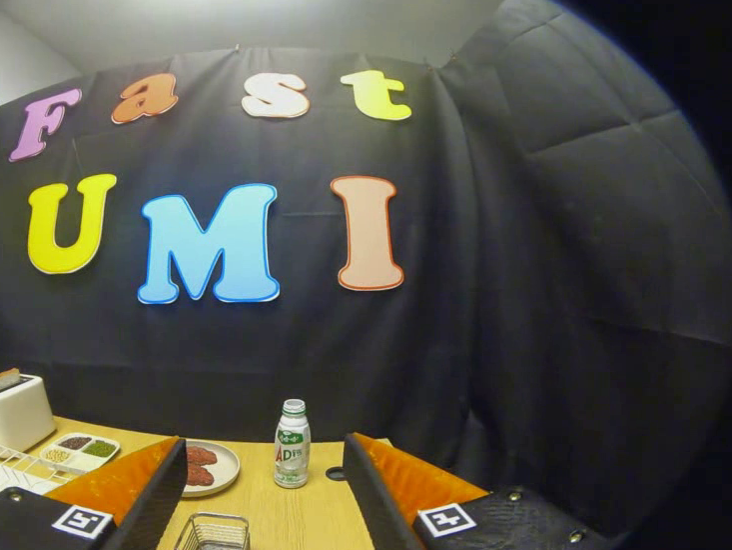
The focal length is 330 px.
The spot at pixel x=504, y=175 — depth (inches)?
Depth: 27.9in.
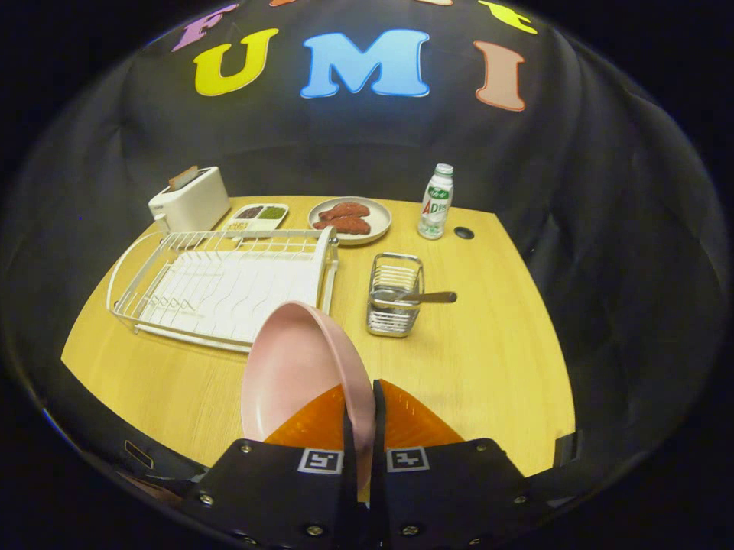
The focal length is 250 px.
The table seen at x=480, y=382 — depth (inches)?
Depth: 11.3in.
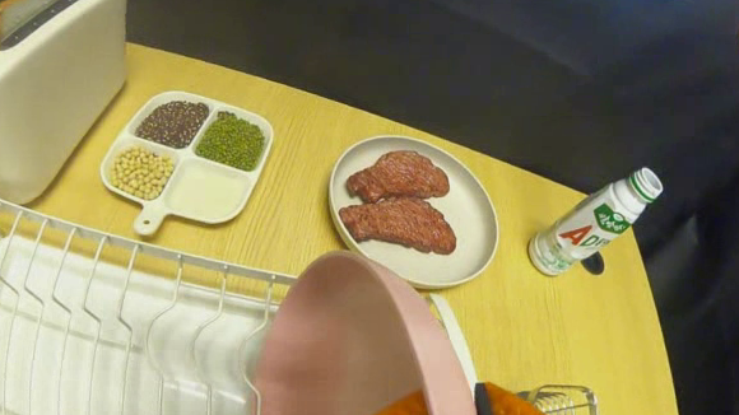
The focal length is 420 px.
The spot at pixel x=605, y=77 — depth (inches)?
Depth: 18.1in.
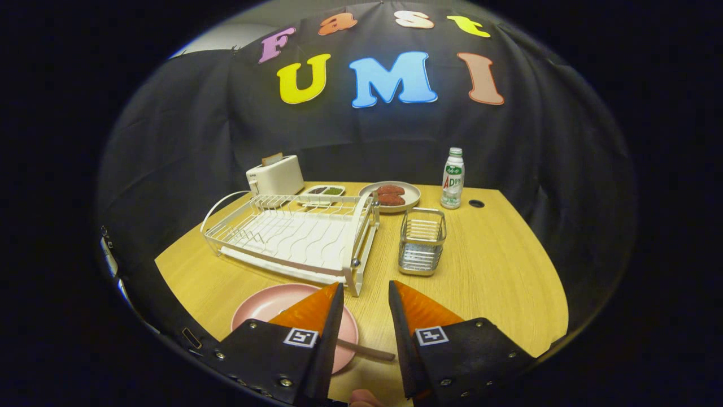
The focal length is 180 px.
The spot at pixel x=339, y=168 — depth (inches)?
Depth: 31.2in.
